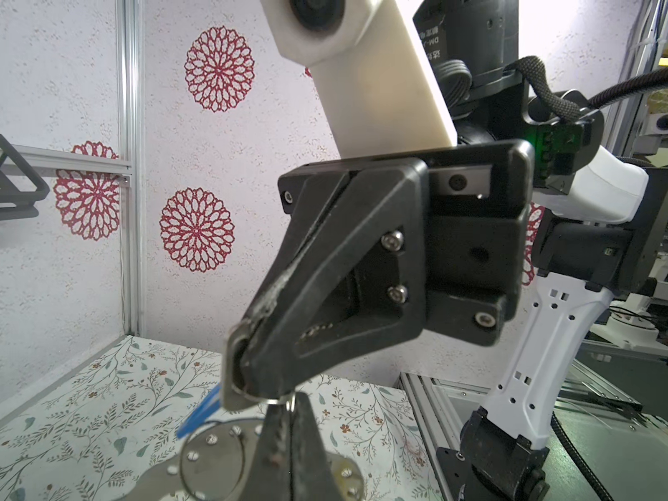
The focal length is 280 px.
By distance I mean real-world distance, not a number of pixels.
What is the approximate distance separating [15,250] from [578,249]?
0.842 meters

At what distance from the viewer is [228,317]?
0.728 metres

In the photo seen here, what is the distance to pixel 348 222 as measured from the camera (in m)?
0.097

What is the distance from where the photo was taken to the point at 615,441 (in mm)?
692

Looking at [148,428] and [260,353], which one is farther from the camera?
[148,428]

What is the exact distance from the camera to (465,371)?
2.504 ft

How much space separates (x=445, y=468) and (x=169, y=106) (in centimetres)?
88.5

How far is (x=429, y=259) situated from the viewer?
12.5 cm

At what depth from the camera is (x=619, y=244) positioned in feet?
1.197

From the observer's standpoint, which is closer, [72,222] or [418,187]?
[418,187]

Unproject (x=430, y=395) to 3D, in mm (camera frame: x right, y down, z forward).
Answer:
(211, 309, 685)

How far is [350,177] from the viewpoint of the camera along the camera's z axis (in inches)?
4.71

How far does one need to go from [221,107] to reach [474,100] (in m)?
0.618

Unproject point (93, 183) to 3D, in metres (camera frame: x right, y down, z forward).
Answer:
(-0.540, -0.142, 0.548)

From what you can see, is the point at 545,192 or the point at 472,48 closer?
the point at 472,48

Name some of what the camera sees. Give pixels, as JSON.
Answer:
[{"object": "keyring", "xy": [207, 466]}]

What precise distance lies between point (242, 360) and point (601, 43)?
0.825 meters

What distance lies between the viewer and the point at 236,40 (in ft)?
1.956
